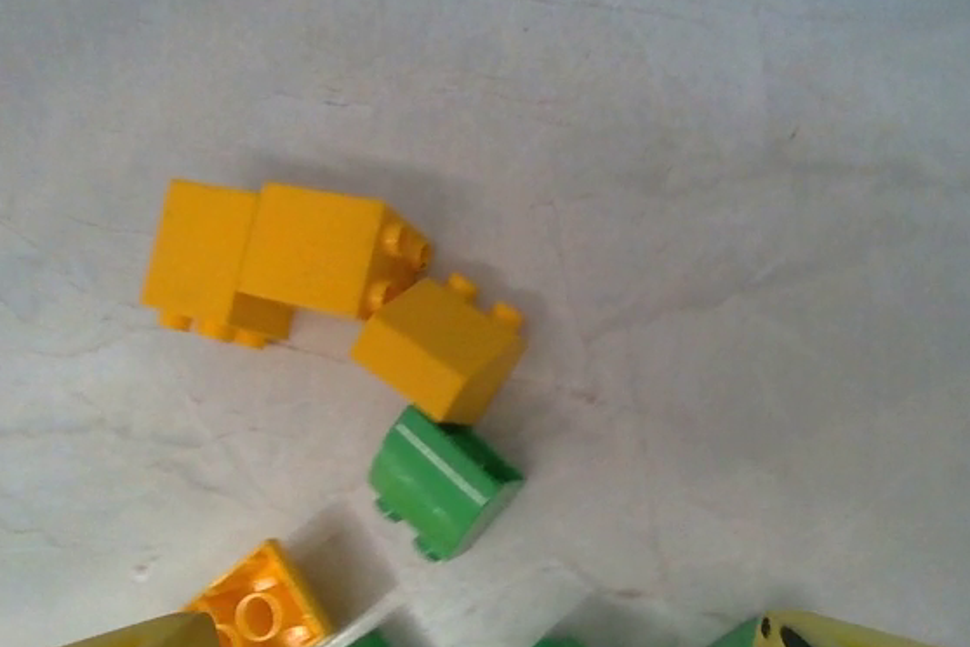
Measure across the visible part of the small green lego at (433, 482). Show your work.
True span ≈ 3.3 cm
Edges: (397, 521), (478, 435)
Apparent span = √((478 - 397)² + (521 - 435)²) = 118 px
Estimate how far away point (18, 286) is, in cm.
25.3
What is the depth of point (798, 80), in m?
0.181
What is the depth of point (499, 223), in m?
0.202
